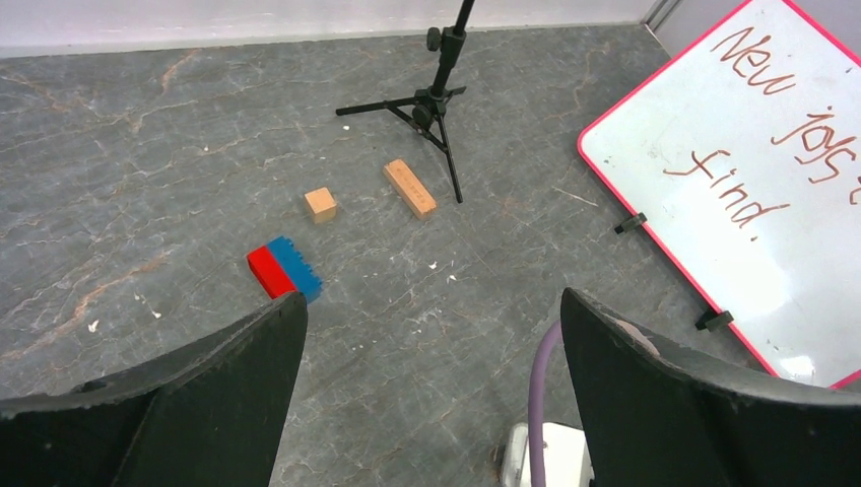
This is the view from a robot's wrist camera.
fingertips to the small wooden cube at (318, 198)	0.34m
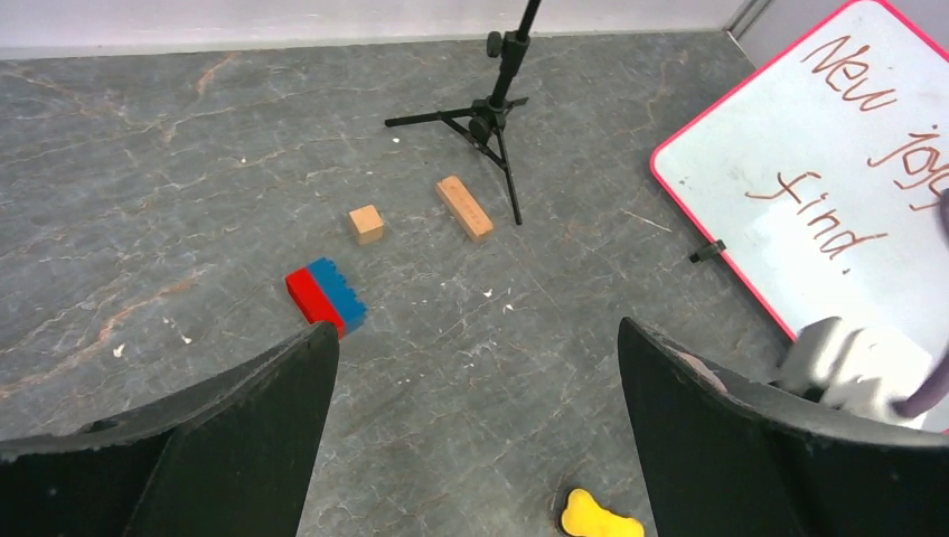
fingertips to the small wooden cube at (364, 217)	0.34m
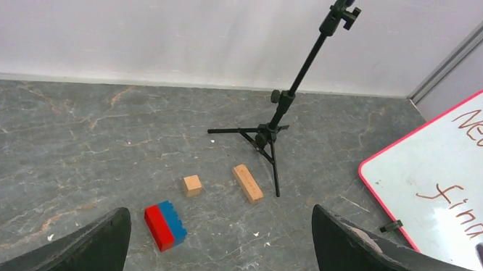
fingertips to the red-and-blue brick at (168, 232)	0.33m
